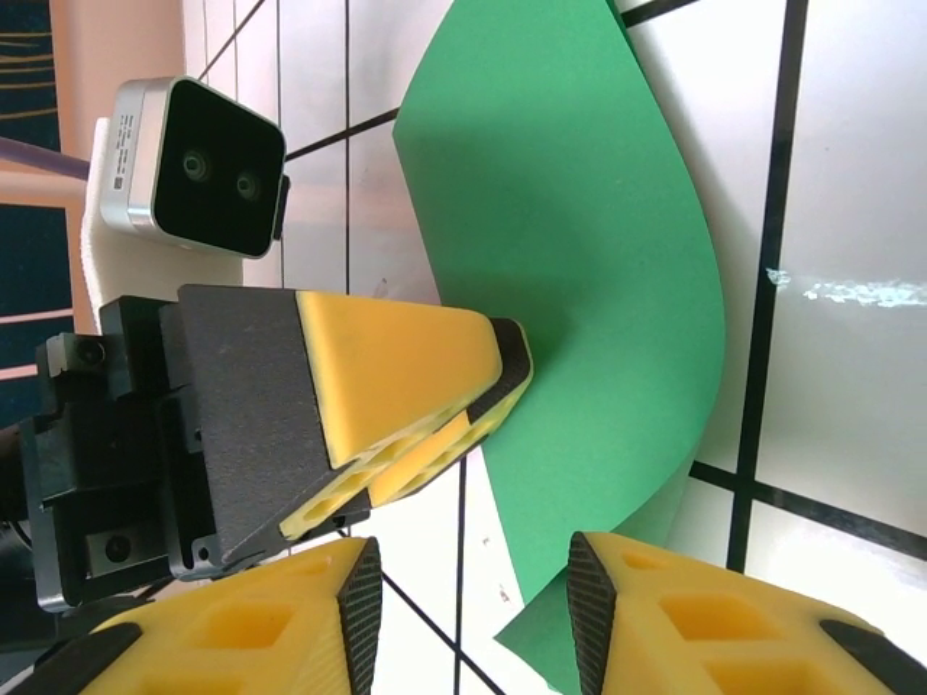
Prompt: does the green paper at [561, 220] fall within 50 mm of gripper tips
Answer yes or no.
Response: No

